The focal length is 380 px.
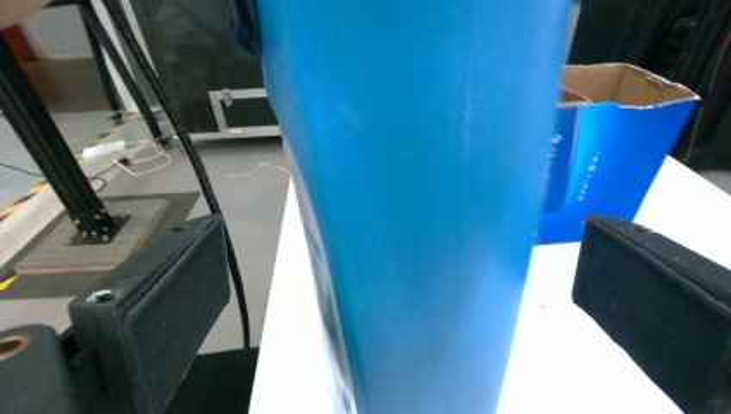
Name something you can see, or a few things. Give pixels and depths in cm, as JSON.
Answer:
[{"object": "blue cardboard box", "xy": [618, 163], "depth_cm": 35.0}]

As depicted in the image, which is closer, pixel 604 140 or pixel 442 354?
pixel 442 354

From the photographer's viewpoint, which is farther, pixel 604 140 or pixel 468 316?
pixel 604 140

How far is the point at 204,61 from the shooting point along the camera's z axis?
5.873ft

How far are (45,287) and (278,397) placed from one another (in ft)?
4.95

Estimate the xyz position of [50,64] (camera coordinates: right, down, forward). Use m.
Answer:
(-2.361, -1.066, 2.796)

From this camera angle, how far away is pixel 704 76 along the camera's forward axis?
5.414 ft

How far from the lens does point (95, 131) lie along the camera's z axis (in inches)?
98.48

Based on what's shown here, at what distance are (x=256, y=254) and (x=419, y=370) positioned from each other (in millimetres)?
1421

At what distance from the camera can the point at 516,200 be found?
6.5cm

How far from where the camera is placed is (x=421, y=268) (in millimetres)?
67

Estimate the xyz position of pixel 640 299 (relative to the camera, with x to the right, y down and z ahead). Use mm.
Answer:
(66, 22, 88)

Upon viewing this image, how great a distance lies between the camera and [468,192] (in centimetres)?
6.1

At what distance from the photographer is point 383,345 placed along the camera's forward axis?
0.251 ft

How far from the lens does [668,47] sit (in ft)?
5.88

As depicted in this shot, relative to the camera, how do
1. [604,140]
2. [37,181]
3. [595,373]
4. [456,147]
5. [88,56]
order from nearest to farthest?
[456,147]
[595,373]
[604,140]
[37,181]
[88,56]

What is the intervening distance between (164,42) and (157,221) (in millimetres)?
856

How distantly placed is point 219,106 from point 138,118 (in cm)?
116.0
